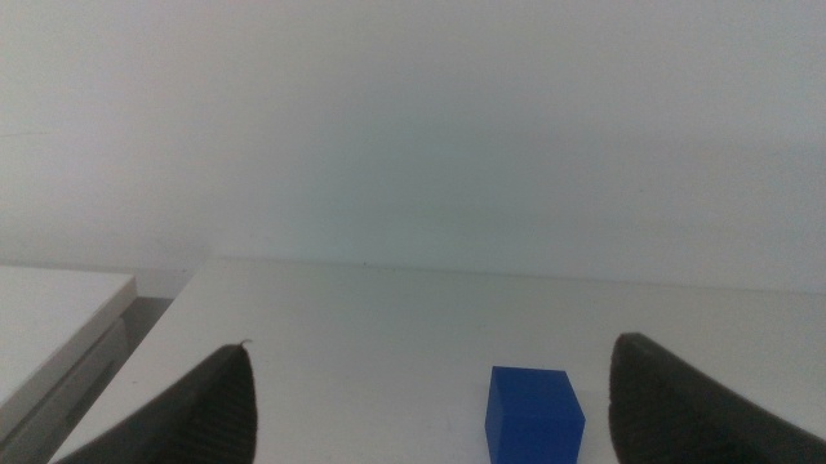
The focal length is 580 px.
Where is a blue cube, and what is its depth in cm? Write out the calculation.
Location: (534, 420)
Edge pixels: (487, 415), (582, 415)
Size in the image = 582 - 487 = 95 px
Real size ≈ 6.2 cm
Depth = focal length × real size / size in the image = 580 × 6.2 / 95 = 37.9 cm
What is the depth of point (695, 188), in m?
0.616
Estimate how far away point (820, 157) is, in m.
0.601
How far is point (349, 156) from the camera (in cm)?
60.7
